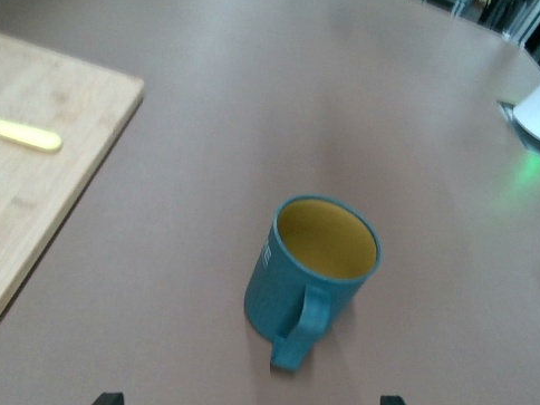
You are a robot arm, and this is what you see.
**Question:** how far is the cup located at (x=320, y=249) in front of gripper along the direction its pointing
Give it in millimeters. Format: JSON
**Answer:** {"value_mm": 180}

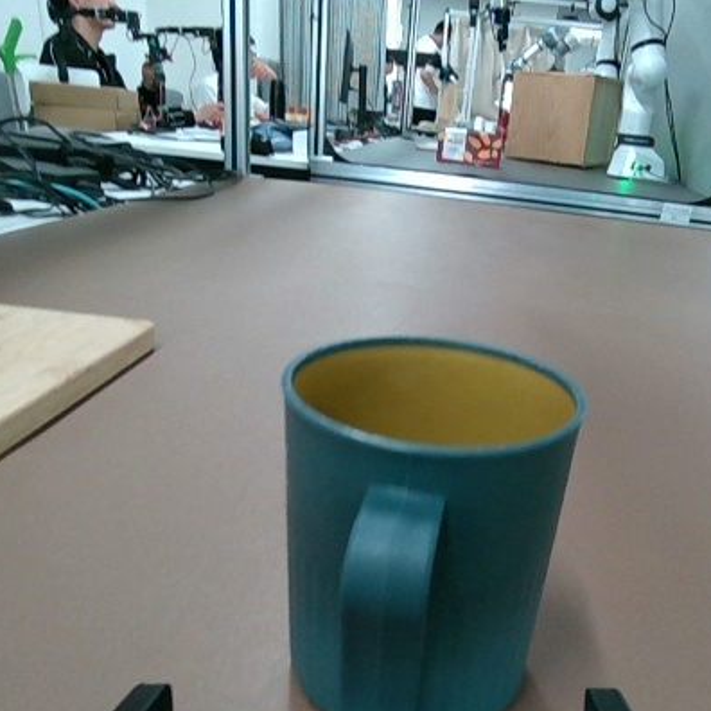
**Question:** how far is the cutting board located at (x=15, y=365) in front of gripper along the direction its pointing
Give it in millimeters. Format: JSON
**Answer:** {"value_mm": 214}

